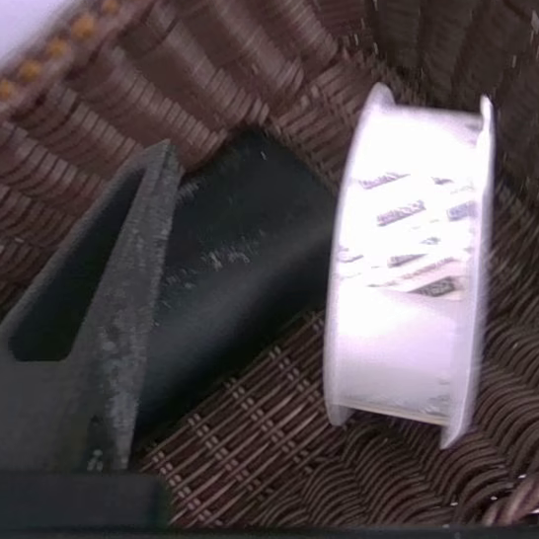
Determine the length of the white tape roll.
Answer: That's around 87 millimetres.
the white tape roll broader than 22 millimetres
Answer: yes
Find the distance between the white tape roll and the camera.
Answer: It's 162 millimetres away.
